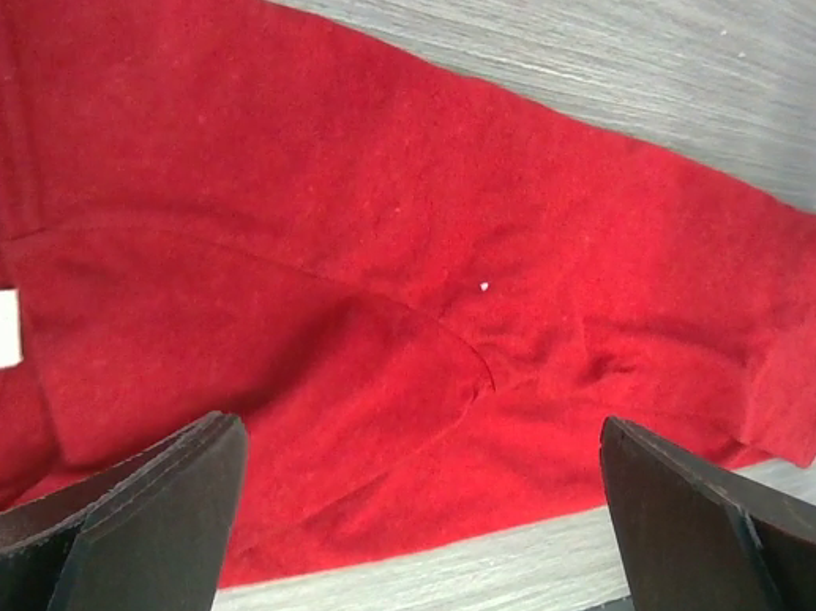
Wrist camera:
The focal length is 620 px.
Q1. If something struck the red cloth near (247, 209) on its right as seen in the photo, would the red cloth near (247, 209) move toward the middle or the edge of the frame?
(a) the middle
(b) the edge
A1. b

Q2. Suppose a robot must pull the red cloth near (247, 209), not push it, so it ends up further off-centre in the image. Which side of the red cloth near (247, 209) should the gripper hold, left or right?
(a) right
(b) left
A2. b

